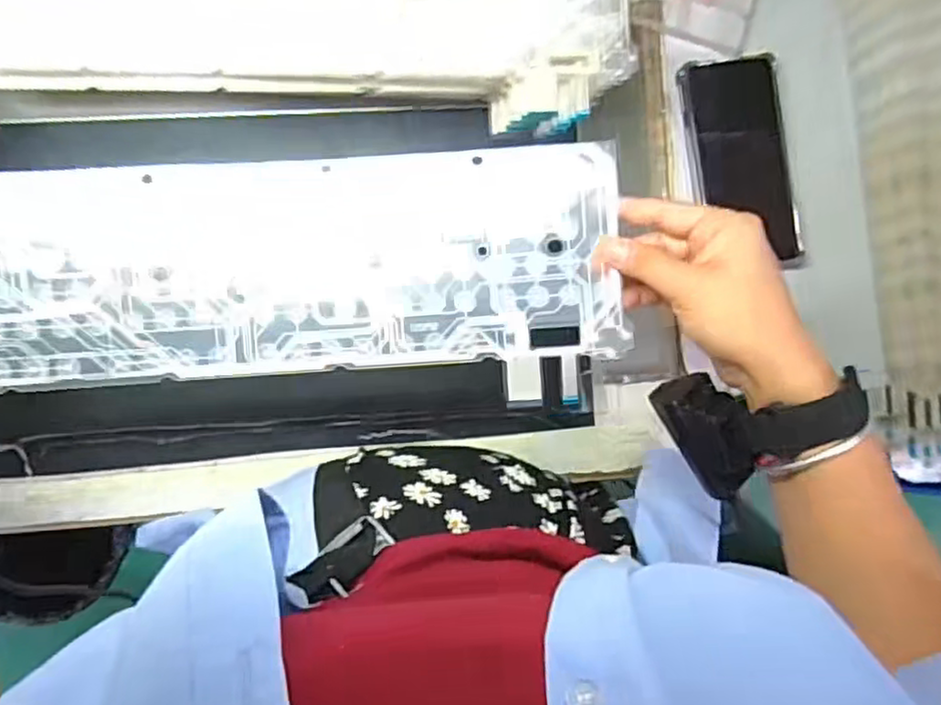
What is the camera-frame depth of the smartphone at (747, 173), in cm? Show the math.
Opposite edges: (753, 55), (786, 266)
Real size across the view ≈ 17.0 cm
Size in the image = sqrt((786 - 753)^2 + (266 - 55)^2) = 214 px
Focal length ≈ 670 px
Depth = focal length * real size / size in the image = 670 * 17.0 / 214 = 53.2 cm
